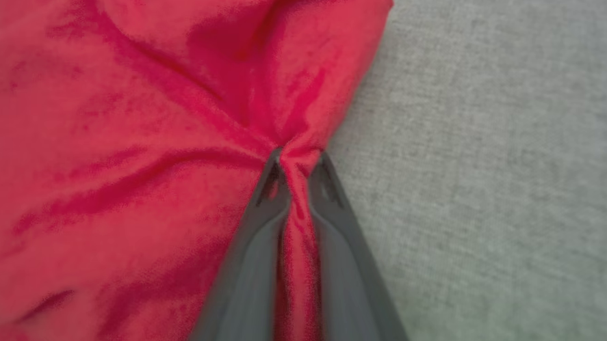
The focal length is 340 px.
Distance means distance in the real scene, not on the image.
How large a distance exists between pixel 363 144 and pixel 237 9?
0.162ft

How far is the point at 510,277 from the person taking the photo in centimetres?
7.6

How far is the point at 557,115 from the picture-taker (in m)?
0.093

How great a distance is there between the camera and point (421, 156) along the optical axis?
92mm

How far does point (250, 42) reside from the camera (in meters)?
0.088

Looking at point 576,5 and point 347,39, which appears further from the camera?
point 576,5

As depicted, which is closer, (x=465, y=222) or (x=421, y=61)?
(x=465, y=222)

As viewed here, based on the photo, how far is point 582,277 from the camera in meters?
0.074

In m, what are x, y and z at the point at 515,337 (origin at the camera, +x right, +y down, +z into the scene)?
(0.044, 0.035, 0.071)

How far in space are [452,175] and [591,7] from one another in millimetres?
91

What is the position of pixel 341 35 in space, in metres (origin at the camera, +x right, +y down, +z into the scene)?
(0.011, -0.038, 0.091)

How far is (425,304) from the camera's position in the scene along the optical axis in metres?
0.076

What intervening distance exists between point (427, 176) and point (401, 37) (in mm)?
55

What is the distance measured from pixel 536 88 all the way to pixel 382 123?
0.158 ft

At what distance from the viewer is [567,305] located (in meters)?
0.072

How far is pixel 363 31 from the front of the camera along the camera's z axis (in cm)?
9.3

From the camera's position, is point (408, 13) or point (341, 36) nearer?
point (341, 36)

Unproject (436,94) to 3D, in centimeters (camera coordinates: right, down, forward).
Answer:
(4.1, -2.3, 10.1)

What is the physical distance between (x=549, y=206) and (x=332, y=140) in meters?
0.057

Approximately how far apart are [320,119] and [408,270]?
0.042m

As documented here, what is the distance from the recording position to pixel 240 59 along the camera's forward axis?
0.089 m
